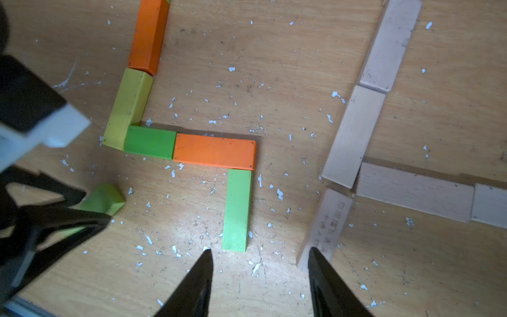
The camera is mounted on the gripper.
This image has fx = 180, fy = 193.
| the coloured planks at x=215, y=154 alignment move from the tool axis (inches; positive means right and down) | [-1.8, -0.3] |
| the pale plank at x=326, y=222 from gripper fingertips (inches) | 3.7 |
| the green leg at x=236, y=209 left-right relation to gripper | left |
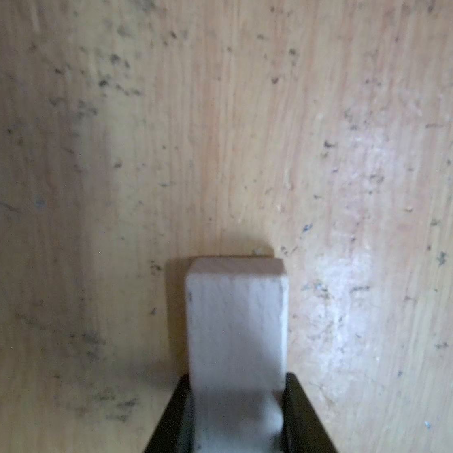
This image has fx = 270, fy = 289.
| the pale plank at x=236, y=322 alignment move from the tool axis (inches; positive means right and down) | [0.0, -1.3] |
